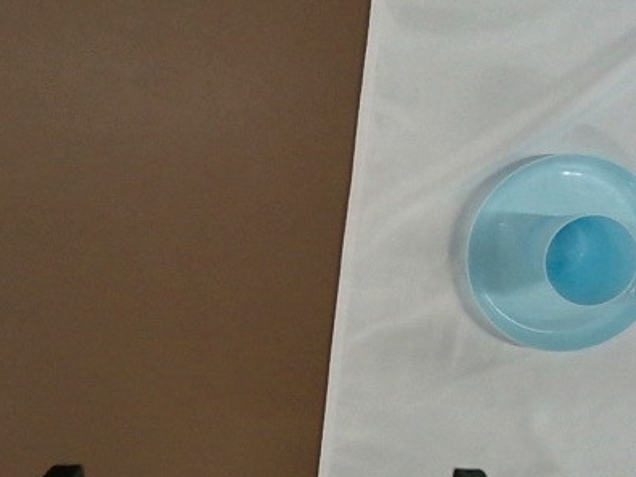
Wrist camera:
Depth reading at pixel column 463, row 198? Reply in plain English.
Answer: That's 585 millimeters.
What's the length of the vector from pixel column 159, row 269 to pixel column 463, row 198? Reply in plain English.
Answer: Roughly 297 millimeters in a straight line.
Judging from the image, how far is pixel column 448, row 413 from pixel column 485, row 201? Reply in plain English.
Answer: About 213 millimeters, straight-line.
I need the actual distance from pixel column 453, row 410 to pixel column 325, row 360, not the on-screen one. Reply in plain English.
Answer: They're about 138 millimeters apart.
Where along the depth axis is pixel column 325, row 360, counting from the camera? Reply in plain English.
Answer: It's roughly 610 millimeters from the lens.
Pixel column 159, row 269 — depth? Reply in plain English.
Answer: About 600 millimeters from the camera.
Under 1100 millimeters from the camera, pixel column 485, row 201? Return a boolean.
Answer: true
